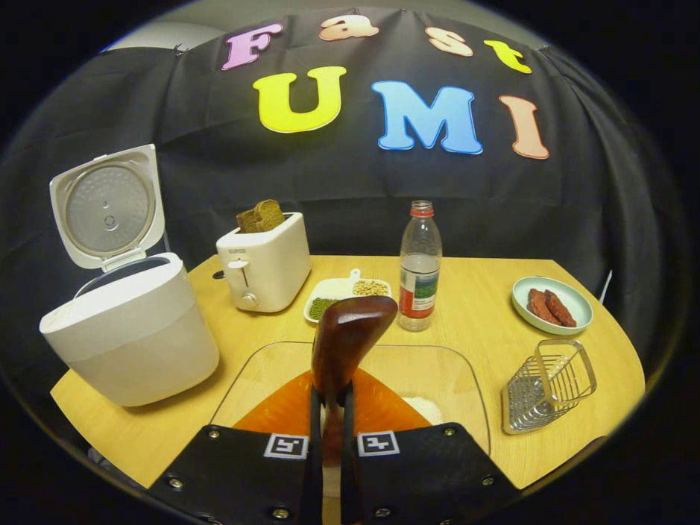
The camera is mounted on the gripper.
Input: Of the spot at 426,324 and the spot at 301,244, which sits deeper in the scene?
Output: The spot at 301,244.
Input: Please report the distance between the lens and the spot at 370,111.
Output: 26.3 in.
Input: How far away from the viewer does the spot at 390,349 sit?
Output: 14.0 in.
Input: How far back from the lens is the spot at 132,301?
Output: 7.2 in.
